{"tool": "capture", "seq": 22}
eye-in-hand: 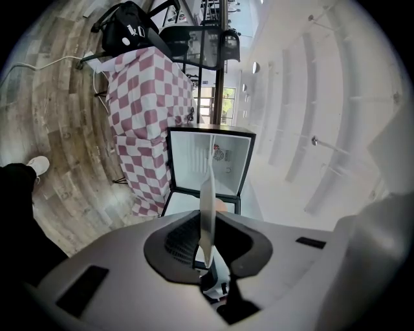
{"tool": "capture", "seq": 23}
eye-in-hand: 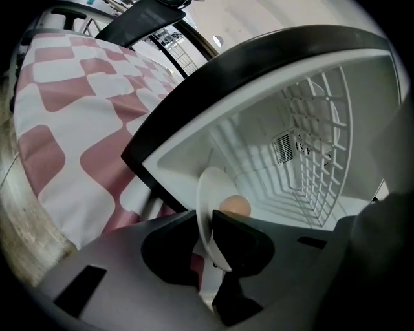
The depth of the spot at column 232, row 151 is 26.8 centimetres.
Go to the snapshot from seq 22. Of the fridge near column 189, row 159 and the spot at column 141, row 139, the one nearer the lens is the spot at column 141, row 139.
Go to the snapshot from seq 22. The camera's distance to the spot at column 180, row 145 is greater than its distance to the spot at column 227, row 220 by 50.7 centimetres.
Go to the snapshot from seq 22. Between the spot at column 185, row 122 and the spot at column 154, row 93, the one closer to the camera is the spot at column 154, row 93.
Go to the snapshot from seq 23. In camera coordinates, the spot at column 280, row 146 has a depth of 23.6 centimetres.
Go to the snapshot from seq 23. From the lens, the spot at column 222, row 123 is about 23.1 centimetres away.
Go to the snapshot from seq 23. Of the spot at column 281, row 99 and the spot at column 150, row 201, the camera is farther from the spot at column 281, row 99.
